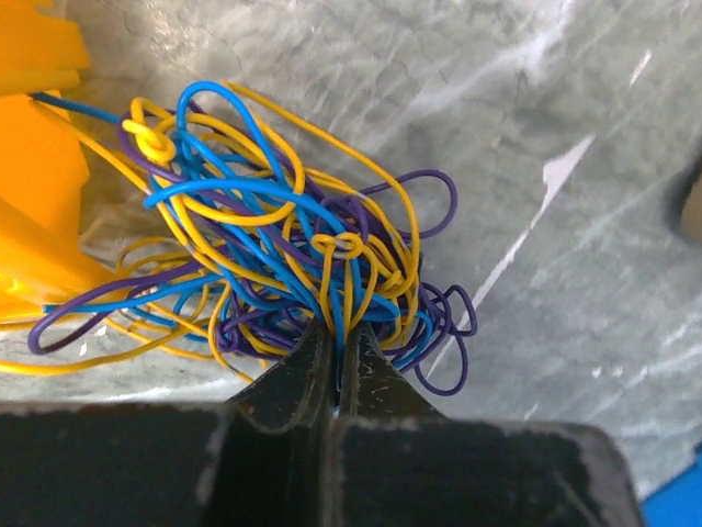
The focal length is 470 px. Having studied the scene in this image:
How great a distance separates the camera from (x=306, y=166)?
0.139 m

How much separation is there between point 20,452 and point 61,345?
120 mm

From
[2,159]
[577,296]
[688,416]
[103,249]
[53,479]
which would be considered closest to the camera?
[53,479]

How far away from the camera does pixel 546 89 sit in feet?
0.469

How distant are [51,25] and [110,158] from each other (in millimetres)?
30

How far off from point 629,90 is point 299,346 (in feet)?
0.428

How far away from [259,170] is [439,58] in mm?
60

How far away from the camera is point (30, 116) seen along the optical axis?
0.098 meters

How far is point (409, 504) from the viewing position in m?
0.030

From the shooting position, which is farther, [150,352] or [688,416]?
[688,416]

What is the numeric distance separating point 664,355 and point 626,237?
0.064 meters

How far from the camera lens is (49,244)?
0.083 meters

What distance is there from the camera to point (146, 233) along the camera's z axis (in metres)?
0.139

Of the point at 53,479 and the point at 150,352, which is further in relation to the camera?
the point at 150,352

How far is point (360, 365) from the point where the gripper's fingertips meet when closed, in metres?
0.050

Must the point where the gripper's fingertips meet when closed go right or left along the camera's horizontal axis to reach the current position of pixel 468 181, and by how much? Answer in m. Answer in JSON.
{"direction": "right", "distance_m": 0.039}

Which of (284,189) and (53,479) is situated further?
(284,189)

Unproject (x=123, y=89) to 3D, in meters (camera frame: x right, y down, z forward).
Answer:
(-0.059, -0.045, 0.124)

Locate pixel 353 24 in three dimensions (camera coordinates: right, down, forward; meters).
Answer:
(0.001, -0.064, 0.127)

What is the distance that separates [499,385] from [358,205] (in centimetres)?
10.4

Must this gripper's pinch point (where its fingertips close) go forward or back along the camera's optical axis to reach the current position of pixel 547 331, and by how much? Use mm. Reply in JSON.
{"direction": "forward", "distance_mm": 30}

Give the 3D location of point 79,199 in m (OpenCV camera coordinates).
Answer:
(-0.068, -0.016, 0.120)

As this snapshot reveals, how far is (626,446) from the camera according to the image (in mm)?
214

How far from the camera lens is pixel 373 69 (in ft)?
0.433

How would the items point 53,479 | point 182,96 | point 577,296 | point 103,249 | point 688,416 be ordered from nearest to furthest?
1. point 53,479
2. point 182,96
3. point 103,249
4. point 577,296
5. point 688,416

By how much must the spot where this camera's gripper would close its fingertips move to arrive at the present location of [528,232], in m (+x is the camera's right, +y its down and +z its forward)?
(0.062, -0.029, 0.012)

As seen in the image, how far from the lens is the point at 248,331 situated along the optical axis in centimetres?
14.2
